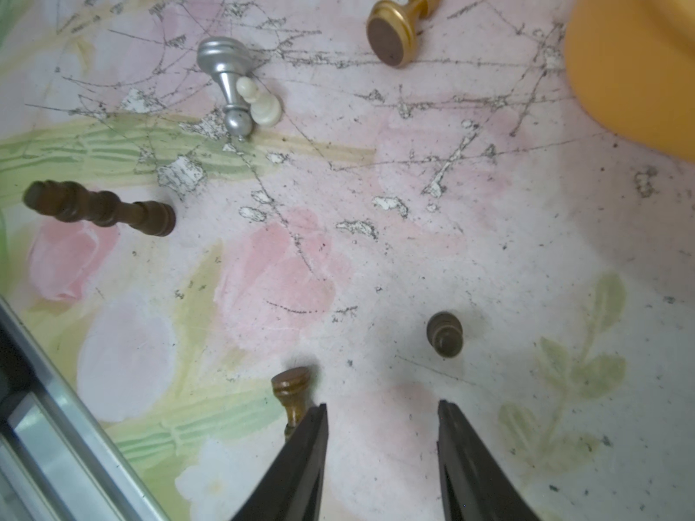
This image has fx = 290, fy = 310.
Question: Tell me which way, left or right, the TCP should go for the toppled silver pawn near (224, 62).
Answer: Confirmed: left.

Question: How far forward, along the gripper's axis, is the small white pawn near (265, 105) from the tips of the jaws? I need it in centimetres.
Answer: 9.9 centimetres from the fingertips.

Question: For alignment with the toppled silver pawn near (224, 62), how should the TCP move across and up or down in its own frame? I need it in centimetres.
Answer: You'd move 7.4 centimetres to the left and 10.2 centimetres up.

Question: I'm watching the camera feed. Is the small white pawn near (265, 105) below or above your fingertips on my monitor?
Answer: In the image, the small white pawn near (265, 105) is above the fingertips.

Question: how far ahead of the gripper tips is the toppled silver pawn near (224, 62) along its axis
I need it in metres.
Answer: That'd be 0.099 metres.

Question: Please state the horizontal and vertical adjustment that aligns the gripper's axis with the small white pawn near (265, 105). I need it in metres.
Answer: In the gripper's frame, pointing the fingers straight at the small white pawn near (265, 105) calls for a shift of 0.058 metres to the left and 0.085 metres up.

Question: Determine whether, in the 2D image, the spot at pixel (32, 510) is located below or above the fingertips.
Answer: The spot at pixel (32, 510) appears below the fingertips in the 2D image.

